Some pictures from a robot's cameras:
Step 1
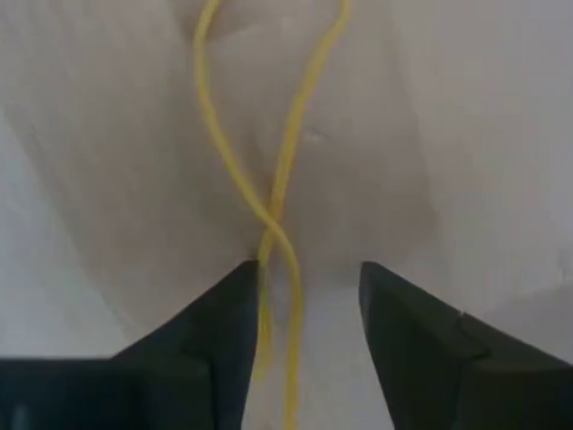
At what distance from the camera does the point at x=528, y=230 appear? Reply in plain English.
The camera sees the point at x=528, y=230 at a depth of 11.4 cm.

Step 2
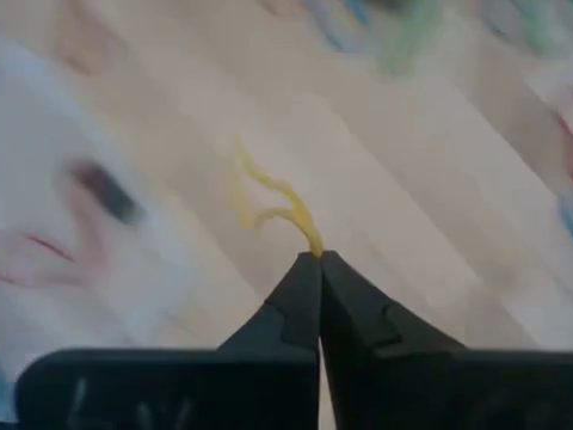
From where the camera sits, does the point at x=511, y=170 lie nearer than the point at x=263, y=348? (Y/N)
N

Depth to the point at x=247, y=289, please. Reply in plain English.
Along the camera's viewing axis, the point at x=247, y=289 is 29.9 cm out.

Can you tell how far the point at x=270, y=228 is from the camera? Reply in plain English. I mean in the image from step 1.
In camera coordinates, the point at x=270, y=228 has a depth of 10.5 cm.

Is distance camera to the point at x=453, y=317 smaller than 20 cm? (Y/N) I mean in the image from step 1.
Y

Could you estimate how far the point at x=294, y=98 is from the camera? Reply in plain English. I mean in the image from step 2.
Seen from the camera, the point at x=294, y=98 lies at a depth of 32.0 cm.

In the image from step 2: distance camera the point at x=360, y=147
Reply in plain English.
The depth at the point at x=360, y=147 is 31.9 cm.

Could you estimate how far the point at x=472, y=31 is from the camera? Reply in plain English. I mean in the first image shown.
The depth of the point at x=472, y=31 is 9.5 cm.

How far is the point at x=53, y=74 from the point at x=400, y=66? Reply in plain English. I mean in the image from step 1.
The segment joining the point at x=53, y=74 and the point at x=400, y=66 has a length of 8.2 cm.

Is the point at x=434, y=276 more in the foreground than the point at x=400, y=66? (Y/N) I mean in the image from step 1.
N

